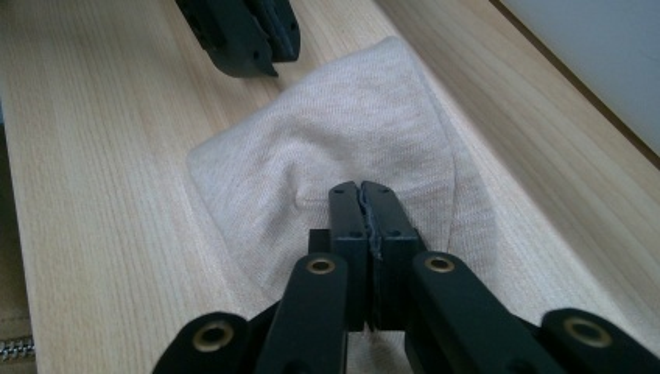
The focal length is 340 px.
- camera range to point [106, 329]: 4.5 inches
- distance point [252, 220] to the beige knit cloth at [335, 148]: 1.3 inches
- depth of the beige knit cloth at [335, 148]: 3.9 inches
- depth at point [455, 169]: 4.2 inches
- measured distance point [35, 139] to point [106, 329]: 3.6 inches
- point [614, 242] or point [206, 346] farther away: point [614, 242]
